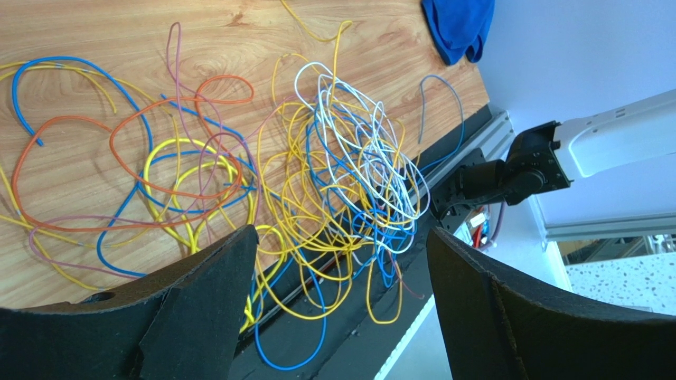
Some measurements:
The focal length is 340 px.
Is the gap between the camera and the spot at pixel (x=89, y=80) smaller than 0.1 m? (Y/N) N
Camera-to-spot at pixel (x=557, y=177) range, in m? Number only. 0.408
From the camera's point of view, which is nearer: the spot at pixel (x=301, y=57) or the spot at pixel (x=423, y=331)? spot at pixel (x=301, y=57)
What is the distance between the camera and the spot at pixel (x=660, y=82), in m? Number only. 0.563
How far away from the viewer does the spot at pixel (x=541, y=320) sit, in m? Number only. 0.063
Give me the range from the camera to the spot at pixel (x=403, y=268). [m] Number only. 0.398
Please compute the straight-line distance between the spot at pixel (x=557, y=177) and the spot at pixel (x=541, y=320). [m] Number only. 0.411
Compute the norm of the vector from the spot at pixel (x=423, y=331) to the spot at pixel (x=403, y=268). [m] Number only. 0.081
